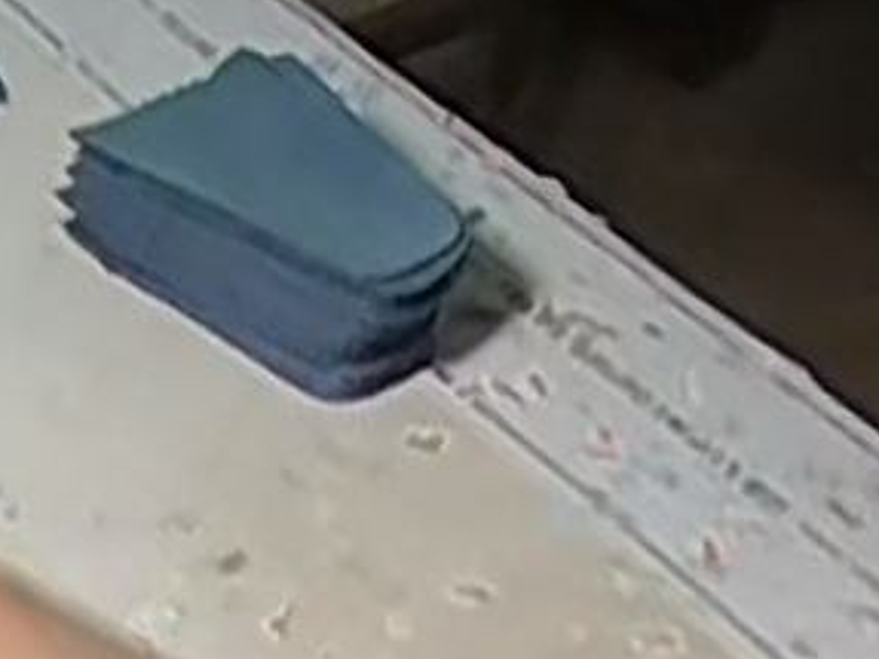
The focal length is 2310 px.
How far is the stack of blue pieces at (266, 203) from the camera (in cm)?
54.9
